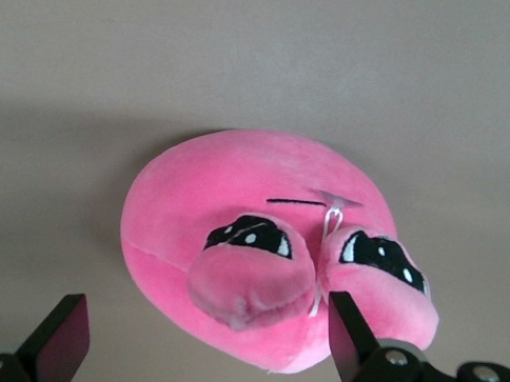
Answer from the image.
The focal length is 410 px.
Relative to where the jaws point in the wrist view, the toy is 0.9 in up.
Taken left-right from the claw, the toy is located 0.7 in to the right.
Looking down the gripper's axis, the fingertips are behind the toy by 1.1 in.
